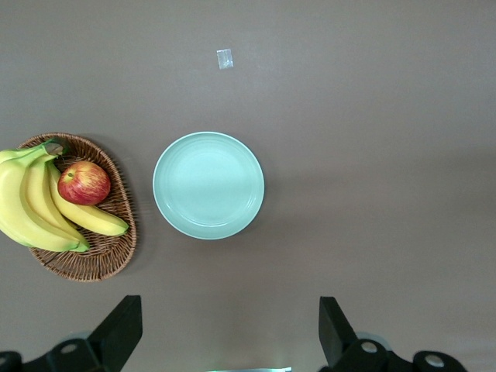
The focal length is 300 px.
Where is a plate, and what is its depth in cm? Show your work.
Position in the image: (209, 186)
Edge pixels: (153, 185), (263, 185)
Span in pixels = 263 − 153 = 110 px
Real span ≈ 19.8 cm
Depth = focal length × real span ÷ span in pixels = 300 × 19.8 ÷ 110 = 54.0 cm
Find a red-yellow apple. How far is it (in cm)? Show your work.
Position in the image: (83, 185)
Edge pixels: (84, 161), (84, 204)
Span in pixels = 204 − 161 = 43 px
Real span ≈ 7.2 cm
Depth = focal length × real span ÷ span in pixels = 300 × 7.2 ÷ 43 = 50.2 cm
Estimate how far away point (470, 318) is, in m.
0.626
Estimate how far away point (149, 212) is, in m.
0.570
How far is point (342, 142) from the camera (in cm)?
54.2
